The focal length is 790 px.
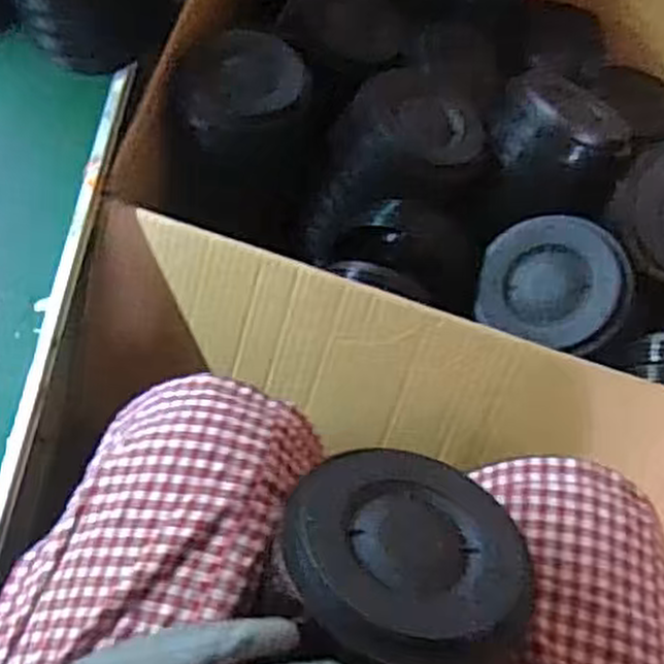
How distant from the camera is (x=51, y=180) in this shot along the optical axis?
1.977 ft

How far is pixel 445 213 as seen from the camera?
0.711 metres

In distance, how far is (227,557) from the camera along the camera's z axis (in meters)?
0.428

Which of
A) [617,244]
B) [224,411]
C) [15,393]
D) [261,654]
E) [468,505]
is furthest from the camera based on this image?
[617,244]

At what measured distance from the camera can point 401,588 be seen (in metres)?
0.369

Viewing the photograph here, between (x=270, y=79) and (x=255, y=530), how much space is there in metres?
0.441

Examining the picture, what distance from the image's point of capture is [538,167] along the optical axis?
0.727 meters

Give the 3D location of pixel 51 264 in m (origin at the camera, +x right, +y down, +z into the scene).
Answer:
(-0.210, -0.051, 0.576)

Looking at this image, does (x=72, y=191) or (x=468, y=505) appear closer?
(x=468, y=505)

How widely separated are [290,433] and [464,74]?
1.488ft

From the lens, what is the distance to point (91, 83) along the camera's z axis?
653 mm

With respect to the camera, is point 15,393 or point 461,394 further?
point 461,394

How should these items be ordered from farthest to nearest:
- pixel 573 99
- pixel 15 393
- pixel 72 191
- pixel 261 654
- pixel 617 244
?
pixel 573 99, pixel 617 244, pixel 72 191, pixel 15 393, pixel 261 654

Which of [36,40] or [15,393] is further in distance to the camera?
[36,40]

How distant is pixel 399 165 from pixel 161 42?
23.4 cm

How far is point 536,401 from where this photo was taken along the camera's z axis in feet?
2.043

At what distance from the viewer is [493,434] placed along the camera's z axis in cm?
63.8

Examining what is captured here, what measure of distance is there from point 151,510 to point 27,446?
0.151 metres

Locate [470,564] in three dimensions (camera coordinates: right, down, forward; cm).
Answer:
(6.7, 11.3, 38.9)

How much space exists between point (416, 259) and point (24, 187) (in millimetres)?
331

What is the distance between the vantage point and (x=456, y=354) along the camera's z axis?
0.625 m

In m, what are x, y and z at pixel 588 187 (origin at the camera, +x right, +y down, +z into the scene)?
(0.223, -0.126, 0.732)

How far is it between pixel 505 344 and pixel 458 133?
217 millimetres
